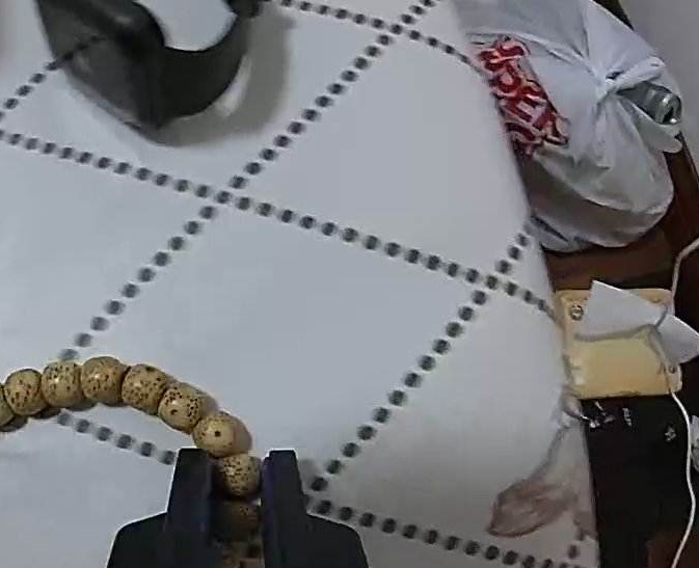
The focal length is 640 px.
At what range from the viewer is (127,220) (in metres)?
0.135

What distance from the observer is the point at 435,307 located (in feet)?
0.464

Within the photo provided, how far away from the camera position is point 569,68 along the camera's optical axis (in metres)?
0.486

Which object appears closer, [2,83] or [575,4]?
[2,83]

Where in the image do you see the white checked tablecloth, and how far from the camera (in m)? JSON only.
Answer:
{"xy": [293, 277], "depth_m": 0.138}

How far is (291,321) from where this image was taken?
13.6cm

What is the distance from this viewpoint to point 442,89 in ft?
0.508

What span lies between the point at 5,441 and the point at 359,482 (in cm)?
7.7

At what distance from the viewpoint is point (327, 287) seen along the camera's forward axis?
0.455ft

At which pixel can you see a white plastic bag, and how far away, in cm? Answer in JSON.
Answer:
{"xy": [571, 111], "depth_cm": 47.0}

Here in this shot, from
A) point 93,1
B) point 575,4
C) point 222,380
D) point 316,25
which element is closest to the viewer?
point 93,1

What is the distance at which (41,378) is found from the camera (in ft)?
0.402

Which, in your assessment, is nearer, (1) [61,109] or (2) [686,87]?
(1) [61,109]

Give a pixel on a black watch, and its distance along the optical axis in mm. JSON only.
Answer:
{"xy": [146, 16], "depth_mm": 112}

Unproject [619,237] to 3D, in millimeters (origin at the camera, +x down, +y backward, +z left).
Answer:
(-48, -607, -275)

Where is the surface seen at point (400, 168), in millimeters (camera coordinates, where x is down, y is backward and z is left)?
(-27, -148, -12)

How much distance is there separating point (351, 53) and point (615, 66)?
0.434 m

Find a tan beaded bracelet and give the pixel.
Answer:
(31, 384)

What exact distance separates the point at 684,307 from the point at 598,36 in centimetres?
29.7

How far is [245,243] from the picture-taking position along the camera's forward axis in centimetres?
13.8

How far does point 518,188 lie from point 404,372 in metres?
0.055
